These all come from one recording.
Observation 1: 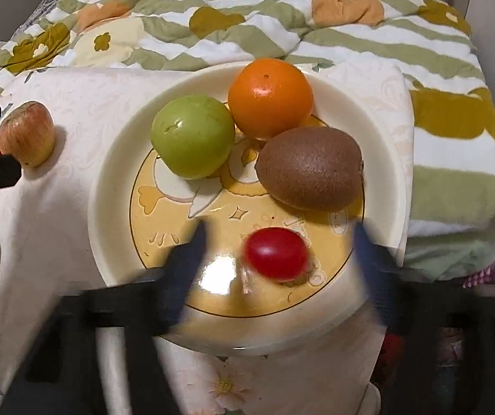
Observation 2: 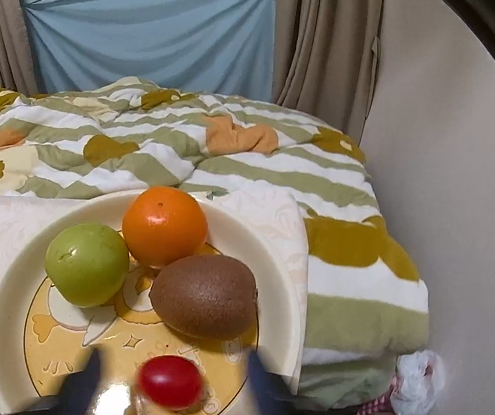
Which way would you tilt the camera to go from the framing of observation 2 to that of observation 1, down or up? down
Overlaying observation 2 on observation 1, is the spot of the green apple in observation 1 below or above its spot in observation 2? above
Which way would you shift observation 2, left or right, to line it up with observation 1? right
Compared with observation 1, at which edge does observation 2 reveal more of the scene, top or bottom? top
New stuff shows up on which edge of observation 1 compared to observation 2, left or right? left
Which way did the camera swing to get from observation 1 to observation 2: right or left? right
